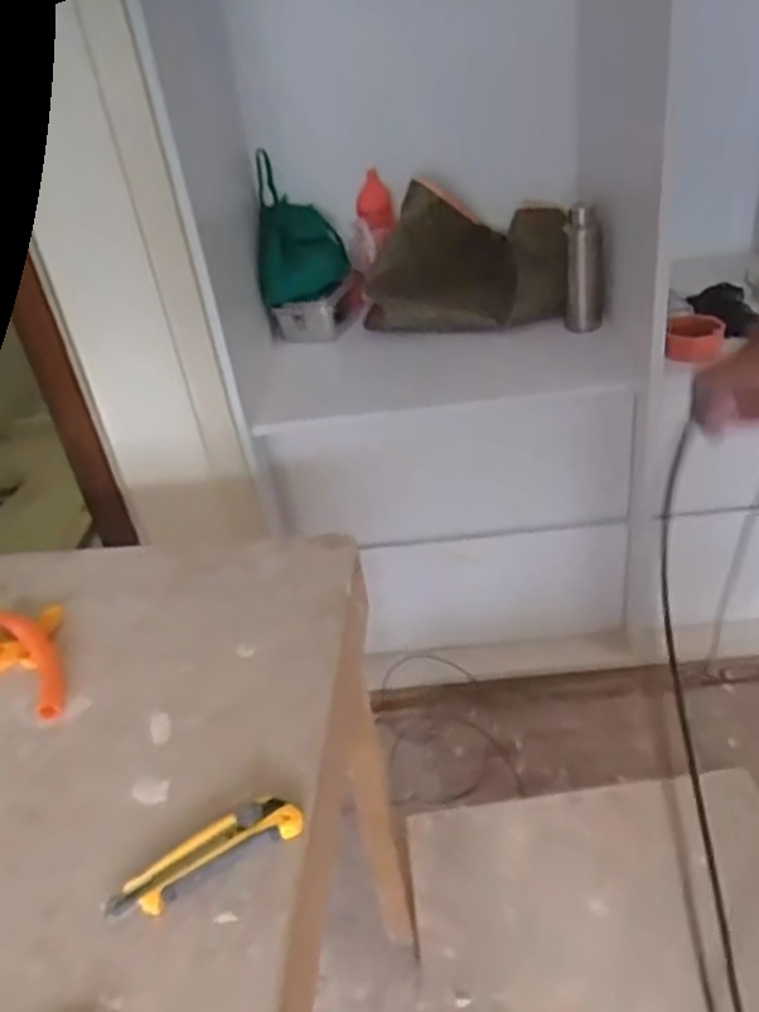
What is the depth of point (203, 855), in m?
0.60
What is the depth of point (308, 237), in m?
1.66
